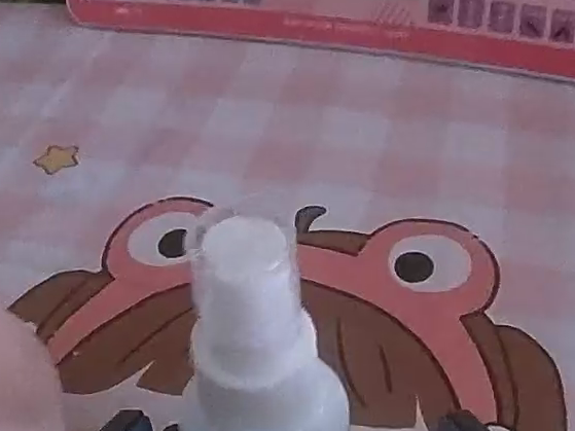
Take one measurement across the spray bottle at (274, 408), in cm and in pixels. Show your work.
Real size ≈ 3.1 cm
Edges: (183, 404), (349, 412)
Apparent size = √((349 - 183)² + (412 - 404)²) = 166 px
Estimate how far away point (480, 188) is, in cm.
29.6
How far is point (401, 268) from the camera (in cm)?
26.8
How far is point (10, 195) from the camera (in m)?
0.309
